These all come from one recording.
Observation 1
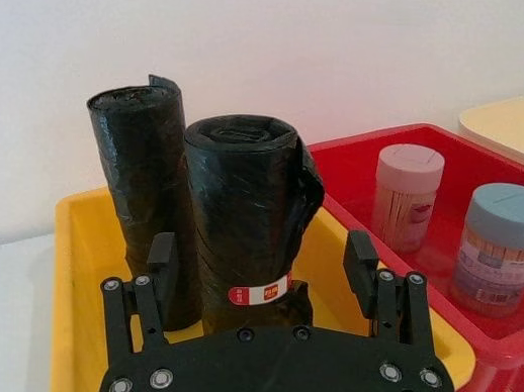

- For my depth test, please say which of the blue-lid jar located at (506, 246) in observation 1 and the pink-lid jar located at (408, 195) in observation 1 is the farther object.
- the pink-lid jar
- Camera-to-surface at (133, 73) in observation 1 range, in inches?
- 13.5 inches
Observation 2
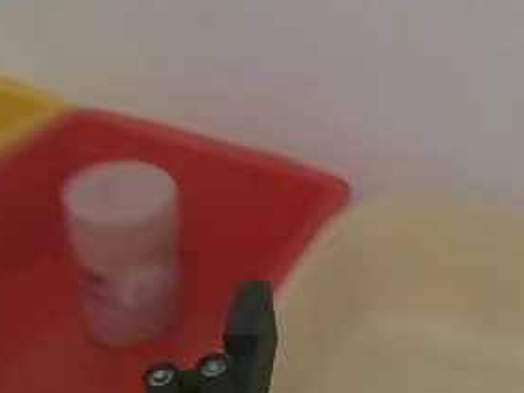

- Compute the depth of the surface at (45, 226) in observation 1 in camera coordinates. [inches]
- 14.5 inches
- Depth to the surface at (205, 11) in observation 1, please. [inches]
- 13.8 inches
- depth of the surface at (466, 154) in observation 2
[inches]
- 16.8 inches
